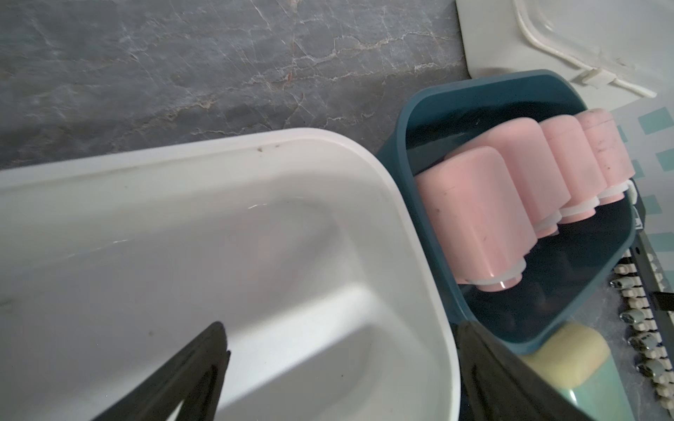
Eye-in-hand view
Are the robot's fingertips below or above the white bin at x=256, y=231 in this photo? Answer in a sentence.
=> The robot's fingertips appear below the white bin at x=256, y=231 in the photo.
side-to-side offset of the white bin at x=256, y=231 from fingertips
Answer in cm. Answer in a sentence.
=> In the left-right direction, the white bin at x=256, y=231 is displaced from the claw by 5.6 cm to the left.
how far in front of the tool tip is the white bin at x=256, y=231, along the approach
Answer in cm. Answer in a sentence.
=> The fingertips would draw even with the white bin at x=256, y=231 after a forward move of 7.0 cm.
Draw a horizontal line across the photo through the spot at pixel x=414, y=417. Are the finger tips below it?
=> No.
